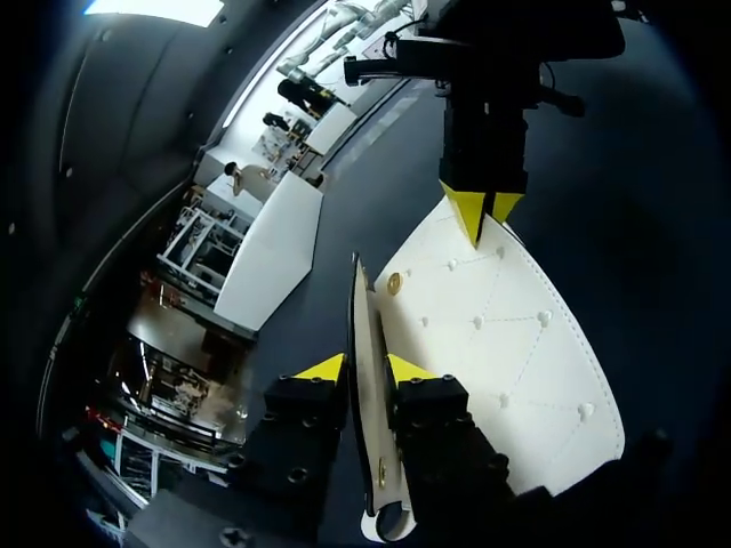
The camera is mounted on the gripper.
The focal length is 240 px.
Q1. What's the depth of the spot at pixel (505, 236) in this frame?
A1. Close to 125 millimetres.

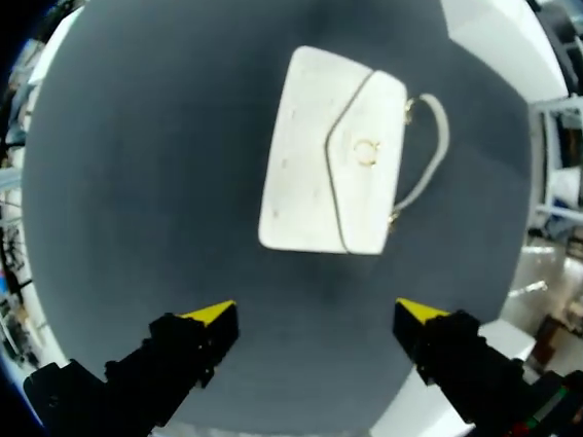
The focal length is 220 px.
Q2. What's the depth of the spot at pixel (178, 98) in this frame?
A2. Close to 223 millimetres.

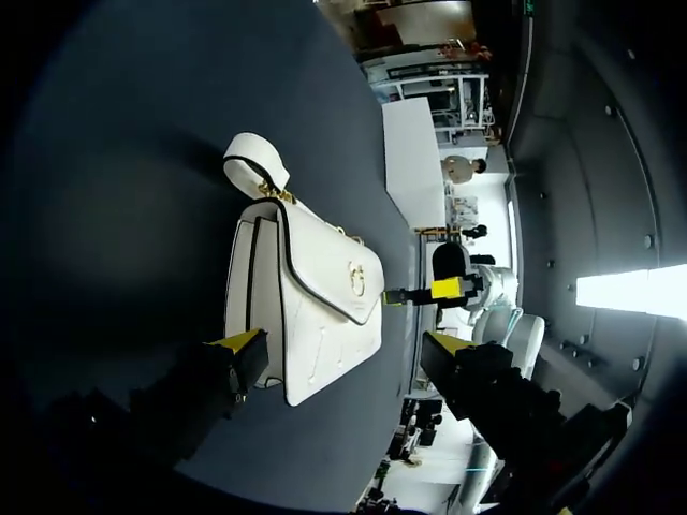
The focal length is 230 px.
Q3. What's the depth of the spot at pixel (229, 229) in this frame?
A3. Close to 156 millimetres.

